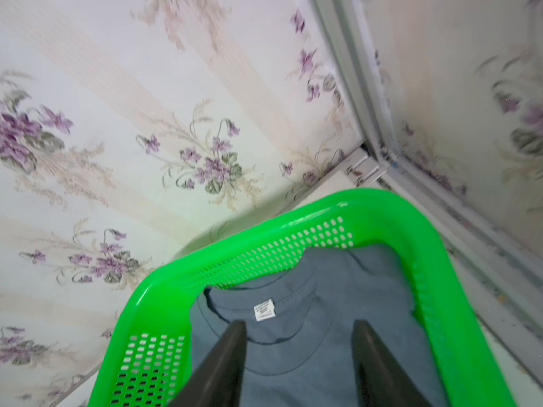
The distance from the camera to the green basket at (318, 218) is 214 mm.
In camera coordinates, the slate grey-blue t-shirt at (318, 370) has a depth of 214 mm.
Relative to the camera, the aluminium post at (371, 123) sits at a depth of 319 mm.
